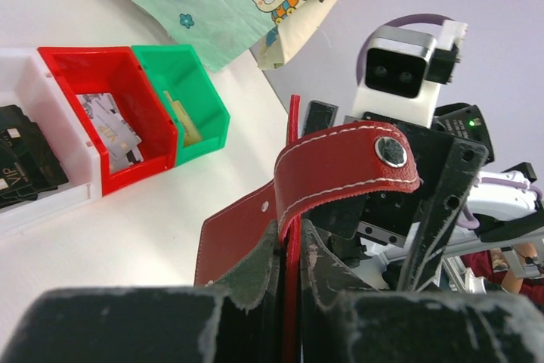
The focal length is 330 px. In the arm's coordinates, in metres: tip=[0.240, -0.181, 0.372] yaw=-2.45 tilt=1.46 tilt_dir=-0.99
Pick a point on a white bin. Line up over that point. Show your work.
White bin: pixel (10, 79)
Spot straight below the gripper: (64, 313)
Gap right in the image: about -0.139 m
Gap up in the image: about 0.236 m
Image right, in the arm's axes = (cos(yaw), sin(yaw)) = (cos(-2.45), sin(-2.45)) = (-0.770, -0.638)
Image up, in the arm's axes = (-sin(yaw), cos(yaw)) = (0.638, -0.770)
Move = gap right * image right + gap up * image up = -0.139 * (-0.770, -0.638) + 0.236 * (0.638, -0.770) = (0.258, -0.093) m
Goal = tip + move = (0.240, -0.181) + (0.258, -0.093) = (0.498, -0.274) m
Distance to move = sqrt(0.258^2 + (-0.093)^2) = 0.274 m
Already lined up (within 0.02 m)? 0.274 >= 0.02, so no
